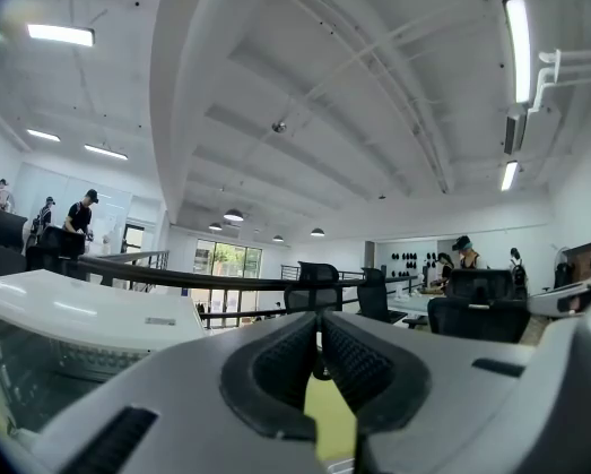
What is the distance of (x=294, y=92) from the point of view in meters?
2.112

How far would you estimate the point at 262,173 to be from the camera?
4.406m

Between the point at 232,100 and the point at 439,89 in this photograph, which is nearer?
the point at 439,89

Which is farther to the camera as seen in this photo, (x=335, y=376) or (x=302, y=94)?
(x=302, y=94)

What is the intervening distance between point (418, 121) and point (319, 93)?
1.607 meters

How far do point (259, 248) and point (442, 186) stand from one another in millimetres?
6140

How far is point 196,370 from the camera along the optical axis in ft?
0.165

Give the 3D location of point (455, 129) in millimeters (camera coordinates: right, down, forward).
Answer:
(2742, -1867, 1888)

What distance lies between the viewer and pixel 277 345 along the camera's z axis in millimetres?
72

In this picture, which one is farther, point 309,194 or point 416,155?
point 309,194

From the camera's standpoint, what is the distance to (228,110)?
8.581 feet

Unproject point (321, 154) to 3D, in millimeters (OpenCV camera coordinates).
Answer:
(566, -1886, 3618)

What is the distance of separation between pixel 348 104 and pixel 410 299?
3.048 m

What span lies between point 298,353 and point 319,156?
413.2cm

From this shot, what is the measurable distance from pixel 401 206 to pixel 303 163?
3.323 m

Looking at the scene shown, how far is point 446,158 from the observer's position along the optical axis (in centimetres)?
253.4

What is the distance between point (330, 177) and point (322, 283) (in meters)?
3.617

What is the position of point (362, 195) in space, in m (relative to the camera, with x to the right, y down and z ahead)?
(2.018, -1.275, 4.860)

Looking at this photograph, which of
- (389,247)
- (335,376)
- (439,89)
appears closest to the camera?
(335,376)

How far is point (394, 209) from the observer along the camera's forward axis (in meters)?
4.791

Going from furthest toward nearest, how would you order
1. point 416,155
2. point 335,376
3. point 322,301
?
point 416,155, point 322,301, point 335,376

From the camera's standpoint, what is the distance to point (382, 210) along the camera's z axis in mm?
5043

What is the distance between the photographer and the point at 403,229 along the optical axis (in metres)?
4.547
